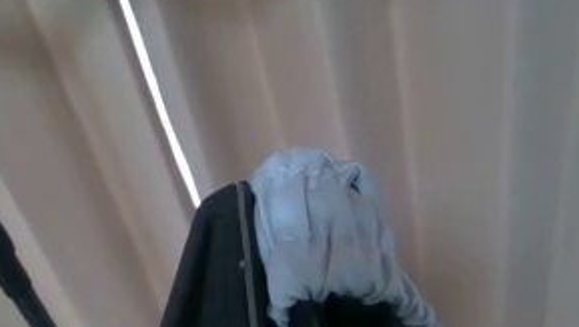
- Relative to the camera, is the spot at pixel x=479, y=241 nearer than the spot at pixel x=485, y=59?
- nope
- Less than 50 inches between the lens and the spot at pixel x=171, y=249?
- yep
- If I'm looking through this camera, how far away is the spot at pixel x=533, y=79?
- 31.8 inches
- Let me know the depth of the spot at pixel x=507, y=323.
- 41.6 inches
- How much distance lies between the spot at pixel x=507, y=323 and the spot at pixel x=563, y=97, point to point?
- 15.1 inches
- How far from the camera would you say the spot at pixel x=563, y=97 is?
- 33.7 inches
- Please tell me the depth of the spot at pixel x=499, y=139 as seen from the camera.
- 33.1 inches
